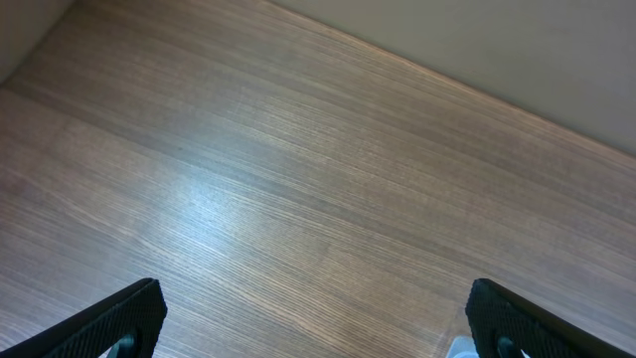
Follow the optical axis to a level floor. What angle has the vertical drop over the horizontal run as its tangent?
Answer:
73°
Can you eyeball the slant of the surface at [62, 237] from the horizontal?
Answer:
0°
